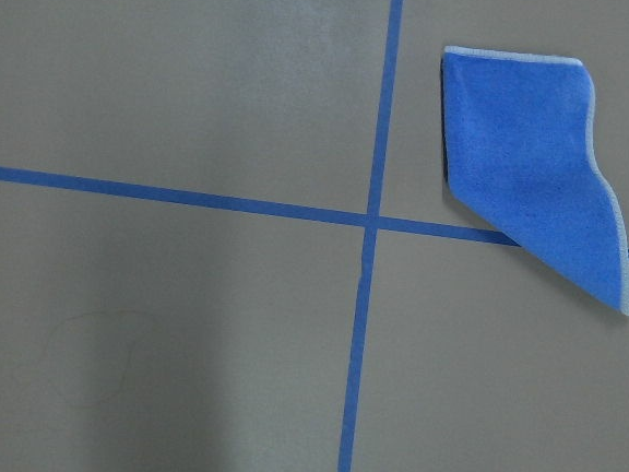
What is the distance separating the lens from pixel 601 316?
0.410 metres

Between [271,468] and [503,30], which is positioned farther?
[503,30]

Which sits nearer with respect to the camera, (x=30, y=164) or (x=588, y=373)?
(x=30, y=164)

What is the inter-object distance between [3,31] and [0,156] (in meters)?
0.096

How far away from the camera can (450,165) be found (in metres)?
0.396

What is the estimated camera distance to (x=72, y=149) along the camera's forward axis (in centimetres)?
38.1

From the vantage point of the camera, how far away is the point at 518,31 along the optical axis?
0.416m

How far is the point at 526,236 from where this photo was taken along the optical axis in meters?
0.399

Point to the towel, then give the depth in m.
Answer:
(530,163), 0.407 m

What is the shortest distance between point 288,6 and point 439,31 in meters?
0.125

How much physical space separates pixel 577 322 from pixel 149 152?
36.6 cm

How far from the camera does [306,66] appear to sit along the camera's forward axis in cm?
39.8

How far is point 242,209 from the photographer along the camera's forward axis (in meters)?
0.388

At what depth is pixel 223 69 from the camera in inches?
15.48

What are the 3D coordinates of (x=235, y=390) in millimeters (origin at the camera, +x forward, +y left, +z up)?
(383, 59, -116)

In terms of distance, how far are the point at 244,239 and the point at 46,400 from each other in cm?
18.2

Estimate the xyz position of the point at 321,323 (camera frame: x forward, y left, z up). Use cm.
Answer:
(39.0, -0.6, -6.8)
